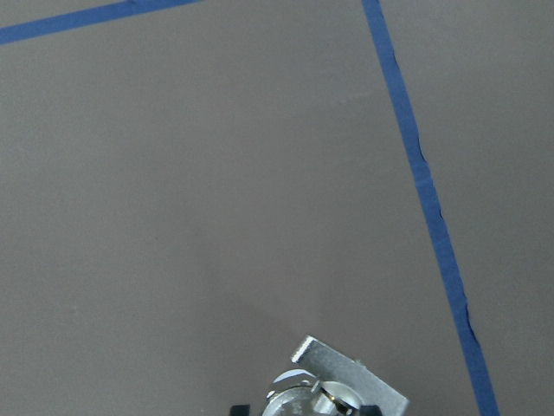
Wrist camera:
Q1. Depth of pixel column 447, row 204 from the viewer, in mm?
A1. Close to 226 mm.

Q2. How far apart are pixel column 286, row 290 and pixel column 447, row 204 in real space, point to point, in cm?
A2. Around 10.2 cm.

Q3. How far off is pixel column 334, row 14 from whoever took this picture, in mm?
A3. It's roughly 238 mm from the lens.

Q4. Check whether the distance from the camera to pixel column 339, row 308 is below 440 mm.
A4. Yes.

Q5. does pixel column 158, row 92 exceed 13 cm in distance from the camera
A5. Yes.

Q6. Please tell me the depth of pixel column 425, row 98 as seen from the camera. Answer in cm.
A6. 23.3 cm or so.

